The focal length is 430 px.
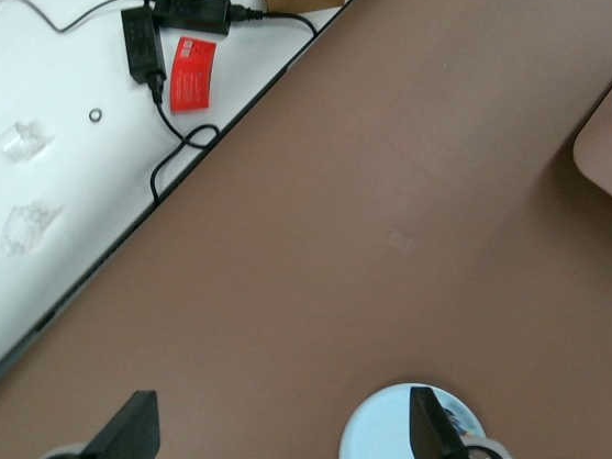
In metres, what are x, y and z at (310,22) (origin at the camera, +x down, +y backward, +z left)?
(-0.308, -0.634, -0.007)

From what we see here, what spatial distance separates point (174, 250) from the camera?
1.944 feet

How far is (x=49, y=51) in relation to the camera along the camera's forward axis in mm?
646

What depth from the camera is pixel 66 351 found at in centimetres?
57.6

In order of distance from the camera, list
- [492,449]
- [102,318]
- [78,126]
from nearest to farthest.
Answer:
1. [492,449]
2. [102,318]
3. [78,126]

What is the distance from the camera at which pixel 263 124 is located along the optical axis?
2.023 ft

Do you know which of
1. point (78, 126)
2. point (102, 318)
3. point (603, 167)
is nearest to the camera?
point (603, 167)

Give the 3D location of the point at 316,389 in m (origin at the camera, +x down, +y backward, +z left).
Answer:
(0.210, -0.554, -0.015)

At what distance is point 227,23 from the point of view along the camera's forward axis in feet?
2.049

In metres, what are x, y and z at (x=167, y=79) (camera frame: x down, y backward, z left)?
(-0.220, -0.628, 0.203)

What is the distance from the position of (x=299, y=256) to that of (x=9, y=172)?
1.431 feet

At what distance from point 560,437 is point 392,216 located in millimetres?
356

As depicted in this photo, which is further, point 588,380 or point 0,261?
point 0,261

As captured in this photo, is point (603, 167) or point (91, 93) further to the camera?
point (91, 93)

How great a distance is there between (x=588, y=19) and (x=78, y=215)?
2.605 ft

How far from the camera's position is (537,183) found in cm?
58.6

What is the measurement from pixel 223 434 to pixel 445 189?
1.456 ft

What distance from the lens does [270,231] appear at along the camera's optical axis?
23.28 inches

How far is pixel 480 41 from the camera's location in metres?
0.624

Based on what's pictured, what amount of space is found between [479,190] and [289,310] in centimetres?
31.0

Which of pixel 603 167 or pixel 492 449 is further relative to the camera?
pixel 603 167

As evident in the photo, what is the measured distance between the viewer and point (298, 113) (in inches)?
24.31

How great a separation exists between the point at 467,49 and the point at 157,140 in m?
0.471
